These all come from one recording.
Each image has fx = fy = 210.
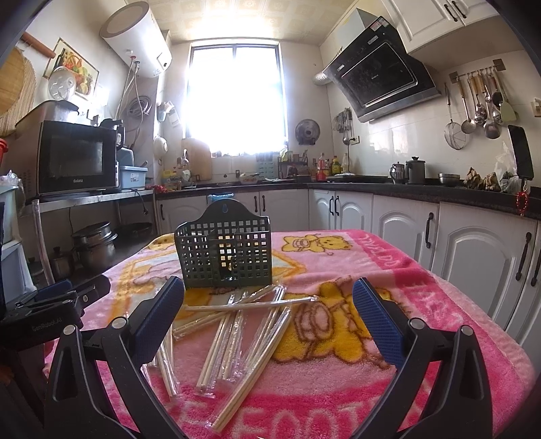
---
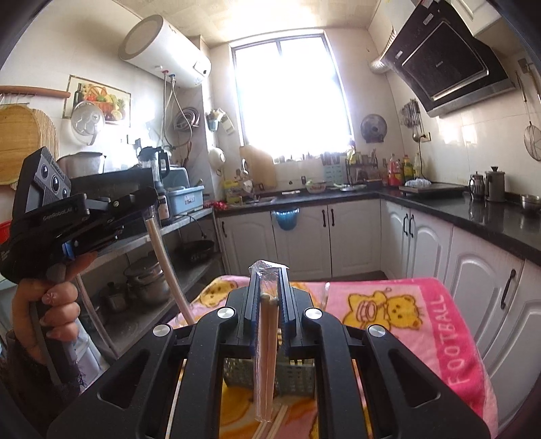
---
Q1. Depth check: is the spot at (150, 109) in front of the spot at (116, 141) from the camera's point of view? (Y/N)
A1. N.

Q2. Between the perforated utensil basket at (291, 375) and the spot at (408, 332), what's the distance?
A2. 29.3cm.

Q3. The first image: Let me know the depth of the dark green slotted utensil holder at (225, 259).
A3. 37.2cm.

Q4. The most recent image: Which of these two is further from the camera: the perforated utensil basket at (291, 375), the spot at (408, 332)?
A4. The spot at (408, 332).

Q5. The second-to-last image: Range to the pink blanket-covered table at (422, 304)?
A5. 24.5cm.

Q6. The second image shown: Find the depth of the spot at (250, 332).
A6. 7.2cm.

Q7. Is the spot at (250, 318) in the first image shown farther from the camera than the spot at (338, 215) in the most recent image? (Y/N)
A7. N.

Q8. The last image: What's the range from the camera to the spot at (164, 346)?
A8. 5.5cm.

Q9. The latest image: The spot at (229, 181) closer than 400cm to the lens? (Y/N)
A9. Y.

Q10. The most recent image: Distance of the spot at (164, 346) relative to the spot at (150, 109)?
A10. 179.8cm.

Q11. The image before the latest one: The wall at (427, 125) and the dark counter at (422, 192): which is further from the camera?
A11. The wall.

